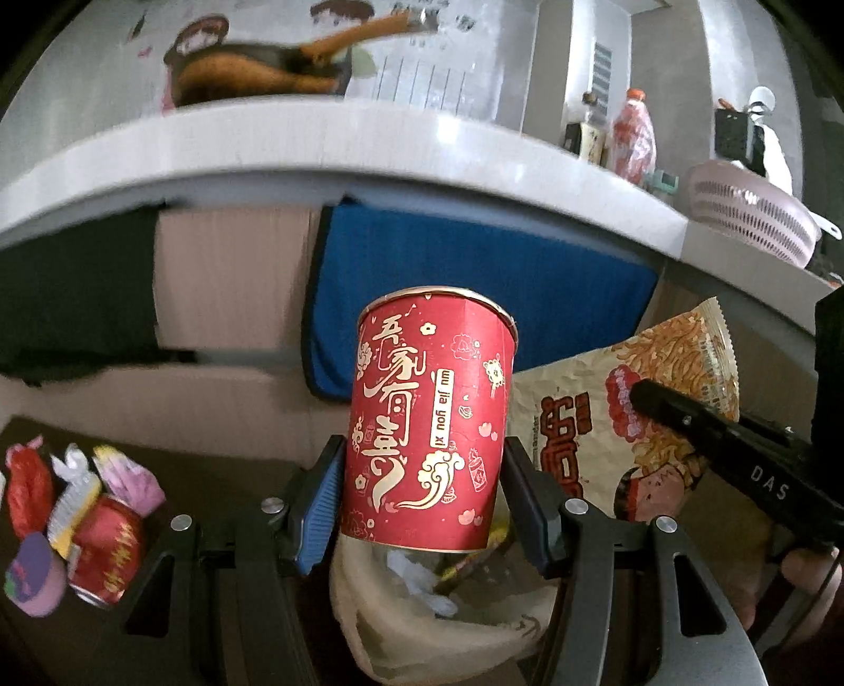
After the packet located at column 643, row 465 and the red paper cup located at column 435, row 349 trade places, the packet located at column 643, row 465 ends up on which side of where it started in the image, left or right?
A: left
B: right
A
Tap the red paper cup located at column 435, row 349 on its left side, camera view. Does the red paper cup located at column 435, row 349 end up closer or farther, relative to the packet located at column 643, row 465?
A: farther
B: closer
B
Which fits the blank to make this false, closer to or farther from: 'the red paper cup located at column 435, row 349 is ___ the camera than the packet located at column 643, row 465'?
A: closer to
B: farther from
B
